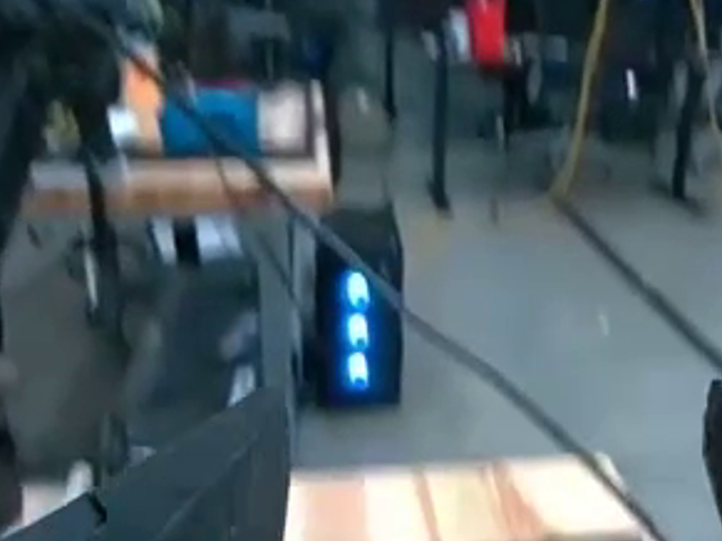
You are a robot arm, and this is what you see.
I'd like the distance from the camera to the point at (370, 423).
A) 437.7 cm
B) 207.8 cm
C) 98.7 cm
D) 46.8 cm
B) 207.8 cm
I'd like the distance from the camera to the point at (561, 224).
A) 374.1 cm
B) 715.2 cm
A) 374.1 cm
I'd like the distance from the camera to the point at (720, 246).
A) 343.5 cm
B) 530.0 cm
A) 343.5 cm
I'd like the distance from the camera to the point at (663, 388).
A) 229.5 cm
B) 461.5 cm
A) 229.5 cm
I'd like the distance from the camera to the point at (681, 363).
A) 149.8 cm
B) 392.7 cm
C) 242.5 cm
C) 242.5 cm
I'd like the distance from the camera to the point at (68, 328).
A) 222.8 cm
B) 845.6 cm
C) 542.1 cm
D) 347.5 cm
A) 222.8 cm
